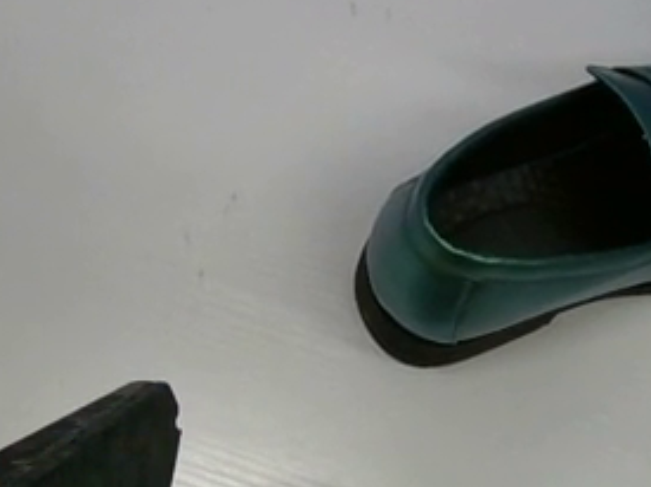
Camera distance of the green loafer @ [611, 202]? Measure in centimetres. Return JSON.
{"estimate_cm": 42.4}
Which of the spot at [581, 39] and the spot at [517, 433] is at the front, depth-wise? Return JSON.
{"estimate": "spot at [517, 433]"}
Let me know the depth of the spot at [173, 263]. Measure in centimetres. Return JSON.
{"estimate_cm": 45.0}
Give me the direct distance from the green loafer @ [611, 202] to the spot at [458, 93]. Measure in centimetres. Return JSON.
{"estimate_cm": 10.9}
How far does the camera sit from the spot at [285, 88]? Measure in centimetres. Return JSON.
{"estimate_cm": 48.6}
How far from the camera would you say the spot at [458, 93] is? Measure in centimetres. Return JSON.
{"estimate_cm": 48.9}
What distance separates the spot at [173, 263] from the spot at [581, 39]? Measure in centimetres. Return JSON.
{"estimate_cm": 25.0}
